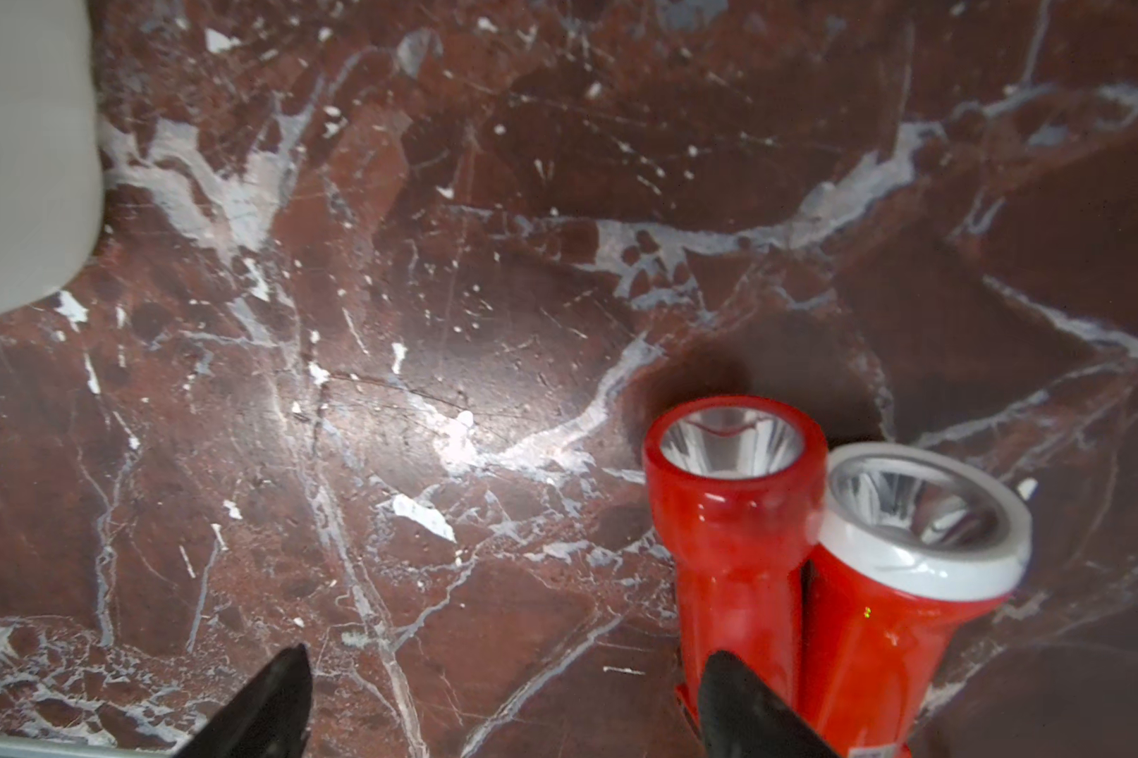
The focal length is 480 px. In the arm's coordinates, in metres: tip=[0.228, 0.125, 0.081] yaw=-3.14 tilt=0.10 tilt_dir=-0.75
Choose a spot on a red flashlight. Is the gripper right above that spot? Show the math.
Red flashlight: at (922, 552)
Spot straight below the gripper: (519, 462)
Error right in the image ≈ 0.102 m
Error up in the image ≈ 0.007 m (measured parallel to the ground, though from here the point appears below the landing spot)
Image right, in the arm's axes = (cos(yaw), sin(yaw)) = (cos(-3.14), sin(-3.14)) = (-1.000, -0.002)
Image up, in the arm's axes = (-sin(yaw), cos(yaw)) = (0.002, -1.000)
Move = error right · image right + error up · image up = 0.102 · (-1.000, -0.002) + 0.007 · (0.002, -1.000) = (-0.102, -0.007) m
Goal = tip + move = (0.228, 0.125) + (-0.102, -0.007) = (0.126, 0.118) m
Length of the move = √((-0.102)² + (-0.007)²) = 0.102 m
Lined up (within 0.02 m)? 0.102 ≥ 0.02, so no
